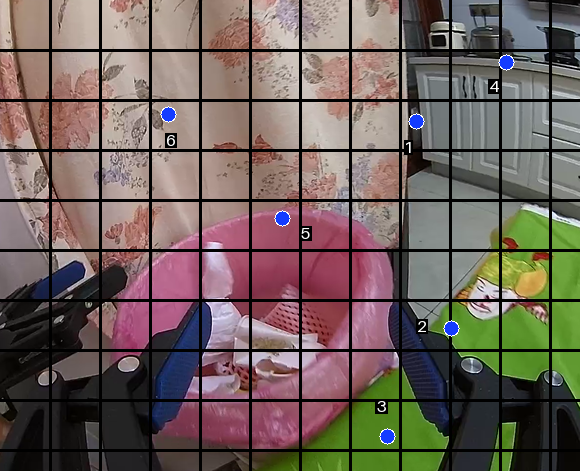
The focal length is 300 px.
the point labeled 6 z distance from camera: 35 cm
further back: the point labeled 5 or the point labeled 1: The point labeled 1
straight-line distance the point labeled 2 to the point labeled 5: 21 cm
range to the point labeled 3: 18 cm
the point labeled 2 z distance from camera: 24 cm
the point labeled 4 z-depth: 104 cm
